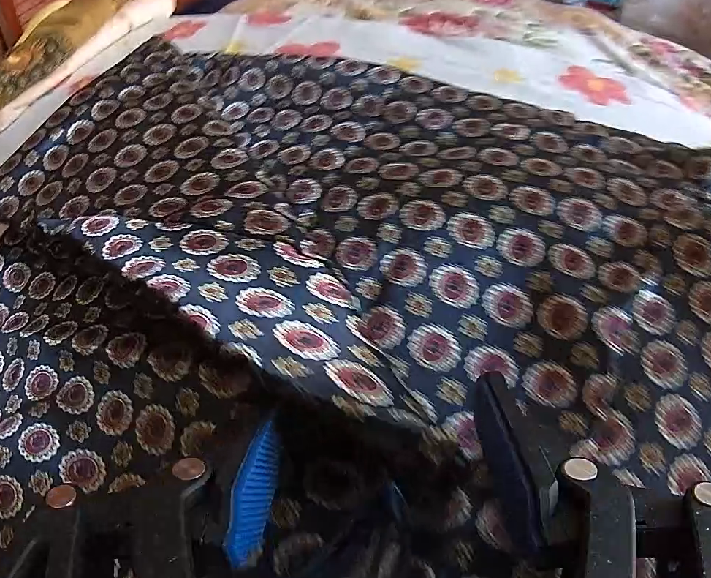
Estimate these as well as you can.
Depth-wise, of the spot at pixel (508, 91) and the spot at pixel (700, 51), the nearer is the spot at pixel (508, 91).
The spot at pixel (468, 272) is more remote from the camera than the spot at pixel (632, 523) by 10.4 cm.
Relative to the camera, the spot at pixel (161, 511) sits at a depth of 6.9 cm.
